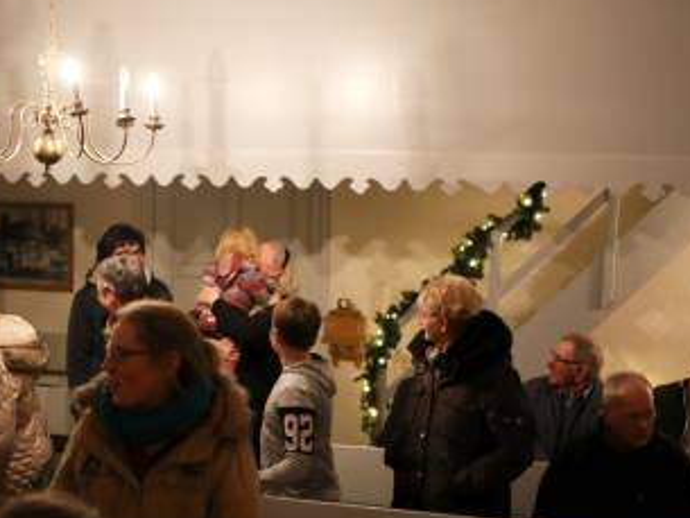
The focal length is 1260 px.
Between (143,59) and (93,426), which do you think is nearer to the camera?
(93,426)

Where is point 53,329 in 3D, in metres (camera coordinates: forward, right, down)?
(11.58, -2.70, 0.65)

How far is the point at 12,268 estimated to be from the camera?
1172 cm

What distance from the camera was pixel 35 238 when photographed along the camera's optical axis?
11661mm

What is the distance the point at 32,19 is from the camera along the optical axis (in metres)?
7.59

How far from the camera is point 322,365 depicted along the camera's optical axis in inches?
200

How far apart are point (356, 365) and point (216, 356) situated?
6908mm

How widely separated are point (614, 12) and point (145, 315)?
4021mm

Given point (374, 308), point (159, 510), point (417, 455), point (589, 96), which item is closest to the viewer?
point (159, 510)

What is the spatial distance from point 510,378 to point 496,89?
2.20 m

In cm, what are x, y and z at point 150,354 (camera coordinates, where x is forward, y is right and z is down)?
(334, -52, 25)

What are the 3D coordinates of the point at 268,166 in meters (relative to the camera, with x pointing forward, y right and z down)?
(7.28, -0.45, -0.54)

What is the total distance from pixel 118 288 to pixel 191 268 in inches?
203

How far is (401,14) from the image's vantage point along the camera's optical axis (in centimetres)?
695

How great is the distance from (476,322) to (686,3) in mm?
2416

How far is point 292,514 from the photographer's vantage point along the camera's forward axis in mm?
5076

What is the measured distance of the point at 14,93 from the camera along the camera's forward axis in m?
7.70

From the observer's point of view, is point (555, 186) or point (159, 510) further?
point (555, 186)

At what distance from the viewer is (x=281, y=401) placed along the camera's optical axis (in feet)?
16.1

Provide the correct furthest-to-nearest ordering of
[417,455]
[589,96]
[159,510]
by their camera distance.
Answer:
[589,96] → [417,455] → [159,510]

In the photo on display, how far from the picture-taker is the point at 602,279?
9.29 m

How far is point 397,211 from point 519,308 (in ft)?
4.31
